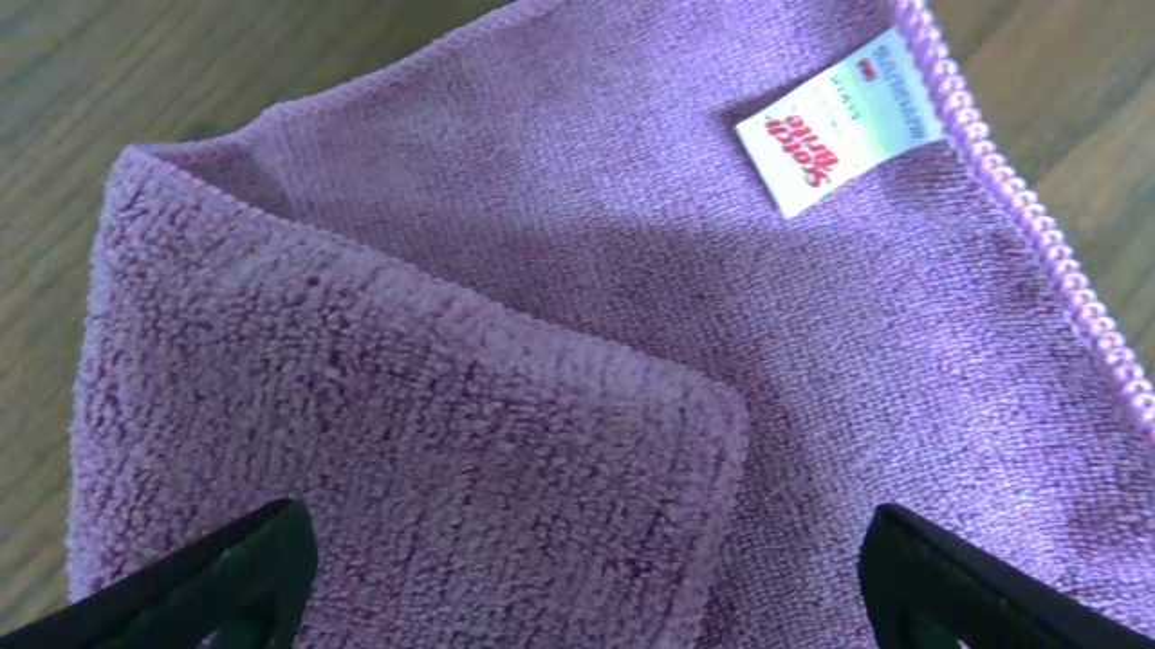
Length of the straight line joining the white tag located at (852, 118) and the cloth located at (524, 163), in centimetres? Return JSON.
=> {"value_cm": 6.8}
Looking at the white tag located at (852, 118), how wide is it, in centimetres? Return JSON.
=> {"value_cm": 2.2}
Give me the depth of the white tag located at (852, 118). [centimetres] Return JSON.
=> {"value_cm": 11.9}
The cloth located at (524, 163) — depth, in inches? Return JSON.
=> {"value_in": 4.9}
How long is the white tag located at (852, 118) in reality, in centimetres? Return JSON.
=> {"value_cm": 3.6}
